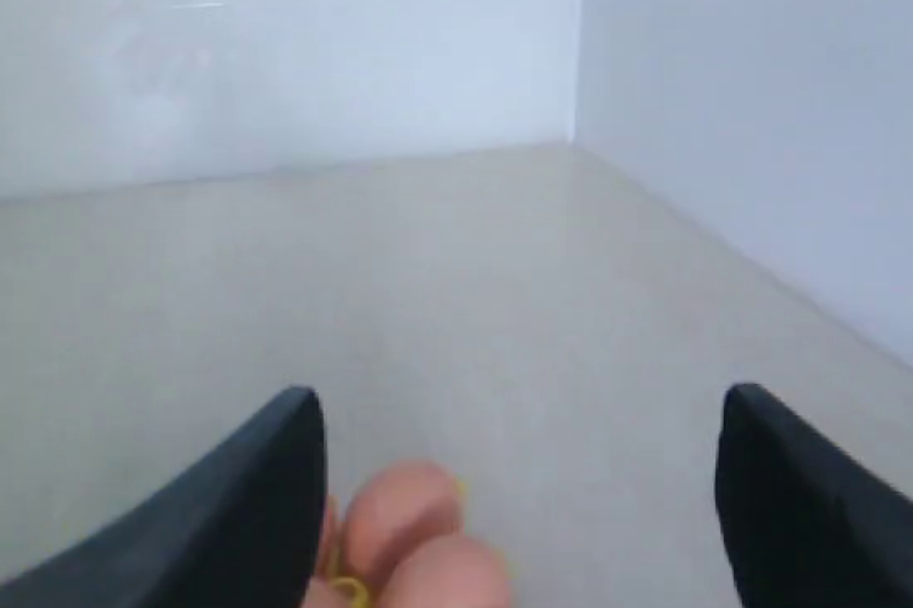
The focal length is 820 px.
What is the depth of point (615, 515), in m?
0.373
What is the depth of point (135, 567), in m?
0.074
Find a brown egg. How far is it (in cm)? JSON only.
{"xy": [444, 603], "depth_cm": 25.1}
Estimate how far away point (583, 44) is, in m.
0.851
